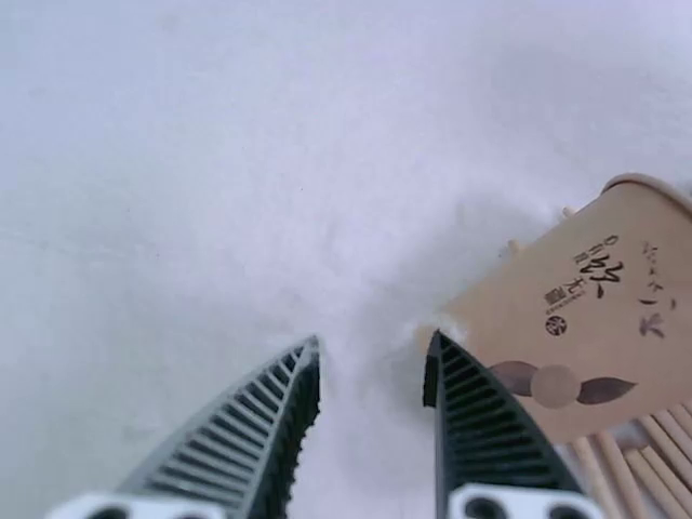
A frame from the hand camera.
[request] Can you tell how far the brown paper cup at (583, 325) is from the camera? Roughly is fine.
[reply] about 12 cm
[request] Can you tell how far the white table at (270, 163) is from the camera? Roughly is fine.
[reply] about 21 cm
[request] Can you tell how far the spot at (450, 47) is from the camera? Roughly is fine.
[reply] about 22 cm
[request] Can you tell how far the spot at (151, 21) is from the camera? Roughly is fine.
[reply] about 24 cm
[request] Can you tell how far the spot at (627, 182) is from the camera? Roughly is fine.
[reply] about 14 cm
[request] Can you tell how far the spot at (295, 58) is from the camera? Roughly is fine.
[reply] about 23 cm
